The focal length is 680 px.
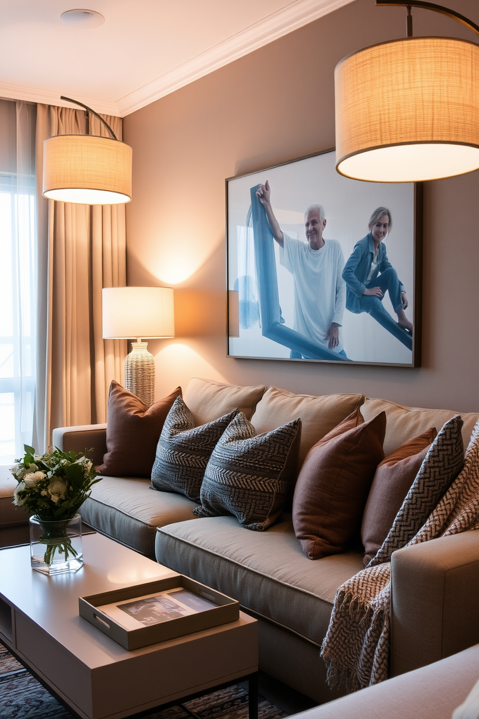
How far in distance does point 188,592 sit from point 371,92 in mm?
1462

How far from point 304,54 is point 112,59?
128 centimetres

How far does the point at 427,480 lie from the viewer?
6.47 feet

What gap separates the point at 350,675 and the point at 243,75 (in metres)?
3.24

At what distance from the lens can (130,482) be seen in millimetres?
3507

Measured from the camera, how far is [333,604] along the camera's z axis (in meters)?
1.94

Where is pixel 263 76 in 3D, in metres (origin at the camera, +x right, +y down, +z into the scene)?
(0.13, -1.55, 3.77)

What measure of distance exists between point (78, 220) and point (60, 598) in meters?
3.32

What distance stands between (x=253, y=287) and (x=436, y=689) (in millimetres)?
2756

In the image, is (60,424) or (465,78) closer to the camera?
(465,78)

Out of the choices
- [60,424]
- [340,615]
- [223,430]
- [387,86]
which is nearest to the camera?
[387,86]

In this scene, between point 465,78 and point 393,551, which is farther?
point 393,551

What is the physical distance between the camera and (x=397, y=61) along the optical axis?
4.95 ft

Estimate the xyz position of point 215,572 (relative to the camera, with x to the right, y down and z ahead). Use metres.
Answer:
(-0.09, 0.75, 2.41)

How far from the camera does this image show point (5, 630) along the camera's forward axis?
2118 millimetres

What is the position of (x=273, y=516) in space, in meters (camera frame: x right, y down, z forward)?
(0.14, 0.62, 2.69)

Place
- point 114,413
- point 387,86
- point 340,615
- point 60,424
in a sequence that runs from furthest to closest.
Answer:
1. point 60,424
2. point 114,413
3. point 340,615
4. point 387,86

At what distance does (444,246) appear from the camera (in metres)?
2.87

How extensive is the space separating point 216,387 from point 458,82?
2.40m

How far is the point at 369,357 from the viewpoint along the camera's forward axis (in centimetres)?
317

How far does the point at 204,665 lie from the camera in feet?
5.74

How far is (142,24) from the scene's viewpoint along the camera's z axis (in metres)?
3.64

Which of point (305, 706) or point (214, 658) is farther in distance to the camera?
point (305, 706)
